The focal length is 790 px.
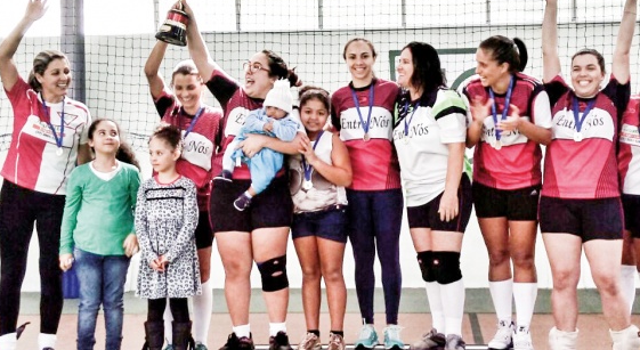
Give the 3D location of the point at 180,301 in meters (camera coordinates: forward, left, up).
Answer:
(3.43, 0.60, -0.55)

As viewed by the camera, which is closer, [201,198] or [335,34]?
[201,198]

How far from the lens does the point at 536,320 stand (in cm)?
674

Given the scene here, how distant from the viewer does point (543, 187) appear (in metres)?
3.38

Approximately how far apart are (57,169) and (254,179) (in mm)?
945

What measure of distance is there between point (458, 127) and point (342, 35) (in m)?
4.44

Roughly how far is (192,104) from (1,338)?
1363mm

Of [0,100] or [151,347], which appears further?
[0,100]

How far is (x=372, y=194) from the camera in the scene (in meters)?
3.50

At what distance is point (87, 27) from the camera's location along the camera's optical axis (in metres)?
7.65

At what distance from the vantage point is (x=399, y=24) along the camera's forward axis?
7462 millimetres

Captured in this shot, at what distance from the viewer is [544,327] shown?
642cm

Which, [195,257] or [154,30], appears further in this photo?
[154,30]

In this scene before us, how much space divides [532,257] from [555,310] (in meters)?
0.24

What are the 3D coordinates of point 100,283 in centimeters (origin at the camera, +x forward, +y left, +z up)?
(344, 94, -47)

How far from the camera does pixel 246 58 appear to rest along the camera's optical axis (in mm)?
7700

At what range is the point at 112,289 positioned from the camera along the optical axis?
3.44 metres

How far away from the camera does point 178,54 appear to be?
775cm

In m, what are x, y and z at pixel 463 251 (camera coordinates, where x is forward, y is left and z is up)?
(7.67, -1.39, -0.74)

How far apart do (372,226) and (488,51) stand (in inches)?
35.8

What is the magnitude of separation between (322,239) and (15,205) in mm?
1388
